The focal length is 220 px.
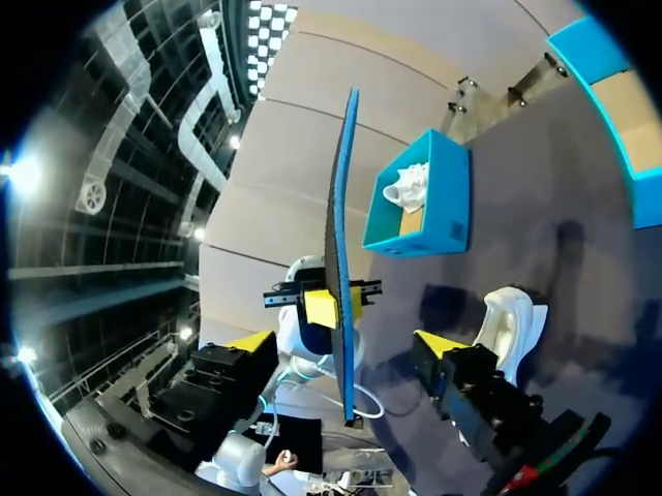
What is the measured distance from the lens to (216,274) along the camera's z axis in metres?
1.592

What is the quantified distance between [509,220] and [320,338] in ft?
1.375

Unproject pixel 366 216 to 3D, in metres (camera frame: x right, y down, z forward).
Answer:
(0.194, -0.351, 2.003)

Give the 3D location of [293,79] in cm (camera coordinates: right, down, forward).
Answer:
(-48.4, -161.4, 148.3)

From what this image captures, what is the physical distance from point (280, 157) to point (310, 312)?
188.5 cm

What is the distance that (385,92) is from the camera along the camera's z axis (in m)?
1.643

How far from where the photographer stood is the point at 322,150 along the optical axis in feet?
5.867

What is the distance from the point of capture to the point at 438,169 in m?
0.459

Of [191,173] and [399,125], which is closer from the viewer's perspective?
[399,125]

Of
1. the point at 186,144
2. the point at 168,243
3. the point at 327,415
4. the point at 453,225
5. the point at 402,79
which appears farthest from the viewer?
the point at 168,243

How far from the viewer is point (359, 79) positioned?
5.110 feet

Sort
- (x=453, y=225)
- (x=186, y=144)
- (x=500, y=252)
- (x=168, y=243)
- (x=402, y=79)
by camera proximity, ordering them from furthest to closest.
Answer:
(x=168, y=243) → (x=186, y=144) → (x=402, y=79) → (x=453, y=225) → (x=500, y=252)

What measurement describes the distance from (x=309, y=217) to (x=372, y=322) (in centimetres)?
122.8

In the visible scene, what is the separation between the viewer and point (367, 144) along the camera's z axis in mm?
1843

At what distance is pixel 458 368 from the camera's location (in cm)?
7.0

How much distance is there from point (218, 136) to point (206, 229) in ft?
16.417

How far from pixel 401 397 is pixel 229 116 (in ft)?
21.875

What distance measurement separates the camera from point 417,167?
0.583 metres

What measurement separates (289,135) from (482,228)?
1.812 m

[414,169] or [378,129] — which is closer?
[414,169]

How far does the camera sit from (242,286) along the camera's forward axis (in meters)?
1.672

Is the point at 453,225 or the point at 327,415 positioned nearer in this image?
the point at 453,225

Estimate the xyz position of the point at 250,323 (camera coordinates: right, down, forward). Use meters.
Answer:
(-0.887, 0.652, 1.827)
